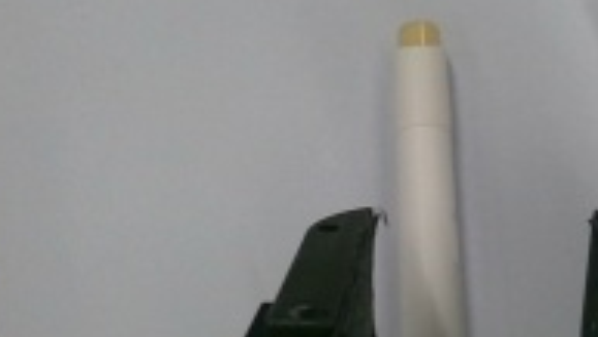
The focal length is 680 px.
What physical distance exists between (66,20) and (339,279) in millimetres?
129

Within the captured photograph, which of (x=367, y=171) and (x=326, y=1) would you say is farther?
(x=326, y=1)

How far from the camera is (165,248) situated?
0.507 feet

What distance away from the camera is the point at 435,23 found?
0.555 ft

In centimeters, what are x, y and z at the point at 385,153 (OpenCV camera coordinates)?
(2.1, -0.4, 15.7)

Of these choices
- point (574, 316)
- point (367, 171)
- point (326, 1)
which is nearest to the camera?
point (574, 316)

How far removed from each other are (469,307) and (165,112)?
8.5cm

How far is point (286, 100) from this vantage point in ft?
0.54

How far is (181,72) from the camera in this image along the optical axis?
0.567 ft

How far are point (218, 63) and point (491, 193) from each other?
0.07 metres

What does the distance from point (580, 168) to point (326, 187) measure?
0.193 ft

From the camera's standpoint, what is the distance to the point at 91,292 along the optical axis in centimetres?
15.3

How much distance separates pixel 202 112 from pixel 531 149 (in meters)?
0.08

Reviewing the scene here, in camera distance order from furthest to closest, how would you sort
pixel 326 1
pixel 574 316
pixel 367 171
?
pixel 326 1
pixel 367 171
pixel 574 316

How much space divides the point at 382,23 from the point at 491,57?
0.03 metres

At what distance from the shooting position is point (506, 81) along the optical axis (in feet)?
0.53

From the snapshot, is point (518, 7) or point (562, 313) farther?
point (518, 7)

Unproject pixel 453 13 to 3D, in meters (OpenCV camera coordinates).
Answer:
(0.040, -0.039, 0.170)

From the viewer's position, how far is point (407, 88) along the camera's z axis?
15.0 centimetres

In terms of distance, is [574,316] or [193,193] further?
[193,193]

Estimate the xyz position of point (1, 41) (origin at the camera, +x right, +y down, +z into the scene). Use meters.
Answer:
(-0.072, -0.031, 0.184)

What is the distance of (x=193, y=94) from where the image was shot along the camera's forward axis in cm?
17.0

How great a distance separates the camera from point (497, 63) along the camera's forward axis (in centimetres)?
16.2
